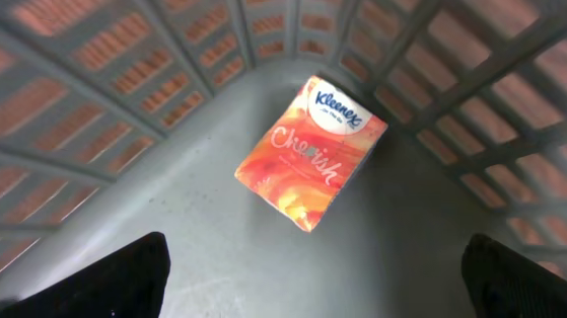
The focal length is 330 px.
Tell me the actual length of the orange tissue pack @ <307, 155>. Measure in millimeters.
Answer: It comes to about 71 millimeters.
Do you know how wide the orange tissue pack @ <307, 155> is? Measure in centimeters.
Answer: My estimate is 4.9 centimeters.
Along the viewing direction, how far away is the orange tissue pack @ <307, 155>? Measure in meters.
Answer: The camera is 0.174 meters from the orange tissue pack @ <307, 155>.
